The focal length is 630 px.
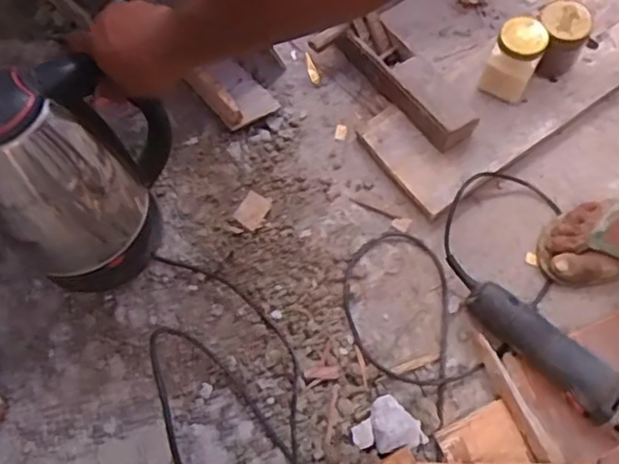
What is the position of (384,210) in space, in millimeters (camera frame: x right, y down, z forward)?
(105, -29, 871)

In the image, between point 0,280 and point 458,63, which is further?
point 458,63

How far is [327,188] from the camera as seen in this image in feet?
2.90

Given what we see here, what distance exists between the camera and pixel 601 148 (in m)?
0.91

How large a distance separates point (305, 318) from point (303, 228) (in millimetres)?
127

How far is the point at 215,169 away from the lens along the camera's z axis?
0.84 metres

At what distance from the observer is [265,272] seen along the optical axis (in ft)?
2.70

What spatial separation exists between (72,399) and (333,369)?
305 mm

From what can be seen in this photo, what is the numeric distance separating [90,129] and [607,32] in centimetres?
76.1

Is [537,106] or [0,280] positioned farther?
[537,106]

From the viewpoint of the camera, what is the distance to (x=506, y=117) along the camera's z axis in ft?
2.94

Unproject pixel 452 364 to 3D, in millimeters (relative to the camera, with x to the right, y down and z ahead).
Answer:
(181, 167, 795)

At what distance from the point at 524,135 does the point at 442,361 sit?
33.7 centimetres

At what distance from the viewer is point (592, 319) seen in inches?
32.05

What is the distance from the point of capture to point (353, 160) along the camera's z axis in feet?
2.94

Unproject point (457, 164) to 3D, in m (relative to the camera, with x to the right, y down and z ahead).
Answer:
(0.203, -0.092, 0.862)

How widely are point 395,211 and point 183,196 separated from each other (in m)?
0.29

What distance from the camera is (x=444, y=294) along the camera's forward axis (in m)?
0.83

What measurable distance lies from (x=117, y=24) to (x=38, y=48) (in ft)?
1.42

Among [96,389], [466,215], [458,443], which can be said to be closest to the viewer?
[96,389]

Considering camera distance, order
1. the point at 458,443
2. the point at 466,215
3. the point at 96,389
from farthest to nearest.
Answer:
the point at 466,215 → the point at 458,443 → the point at 96,389

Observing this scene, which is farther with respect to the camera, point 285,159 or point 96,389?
point 285,159

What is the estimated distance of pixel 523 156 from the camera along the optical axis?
0.90 m
